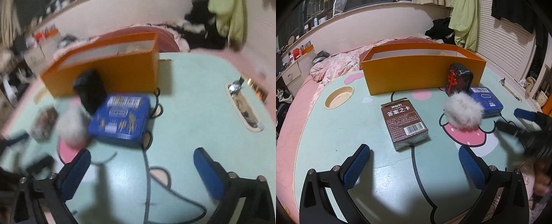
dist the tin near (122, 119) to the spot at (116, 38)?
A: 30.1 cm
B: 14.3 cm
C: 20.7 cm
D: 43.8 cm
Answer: C
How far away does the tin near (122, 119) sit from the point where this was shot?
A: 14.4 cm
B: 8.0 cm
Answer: A
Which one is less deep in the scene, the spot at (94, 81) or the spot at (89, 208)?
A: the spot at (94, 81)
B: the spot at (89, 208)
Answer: B
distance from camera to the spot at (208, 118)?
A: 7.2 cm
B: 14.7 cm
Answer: B
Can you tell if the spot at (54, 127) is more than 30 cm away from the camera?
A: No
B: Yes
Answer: A
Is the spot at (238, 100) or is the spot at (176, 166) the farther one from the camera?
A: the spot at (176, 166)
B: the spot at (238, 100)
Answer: B
